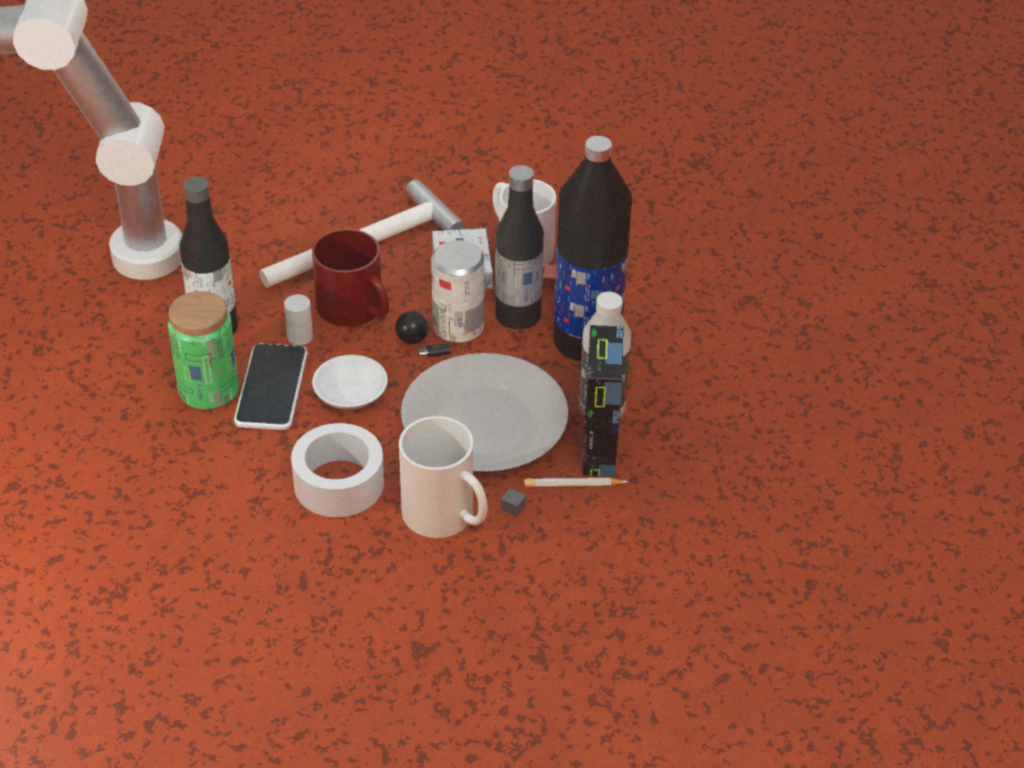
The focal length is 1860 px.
- Would you say the box at (x=603, y=400) sits under 400 cm away from the camera? Return a boolean.
- true
- Tell me how far into the scene the bowl at (x=350, y=381) sits, measured from the camera. In centimetres, please. A rough figure will do.
- 233 cm
- Let me know the depth of the bottle at (x=589, y=244). In centimetres, please. A rough figure will do.
- 223 cm
